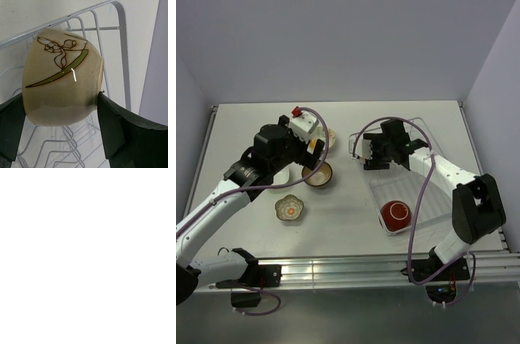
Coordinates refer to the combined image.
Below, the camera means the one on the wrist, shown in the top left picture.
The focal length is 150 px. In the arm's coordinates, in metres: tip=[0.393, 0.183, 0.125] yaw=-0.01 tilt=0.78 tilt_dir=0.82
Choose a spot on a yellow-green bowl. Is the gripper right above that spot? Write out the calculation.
Yellow-green bowl: pixel (62, 90)
Where the gripper would land: (61, 95)
Offset right in the image: about -0.008 m
Offset up in the image: about 0.014 m
Image right, in the arm's axes = (cos(yaw), sin(yaw)) = (cos(-0.01), sin(-0.01)) = (1.000, -0.010)
Image up, in the arm's axes = (-sin(yaw), cos(yaw)) = (0.010, 1.000)
Move = offset right * image right + offset up * image up = -0.008 * (1.000, -0.010) + 0.014 * (0.010, 1.000) = (-0.008, 0.014) m
Target = tip + move = (0.393, 0.183) + (-0.008, 0.014) = (0.385, 0.197) m
Length of the move = sqrt((-0.008)^2 + 0.014^2) = 0.016 m
Lined up (within 0.02 m)? 0.016 < 0.02, so yes
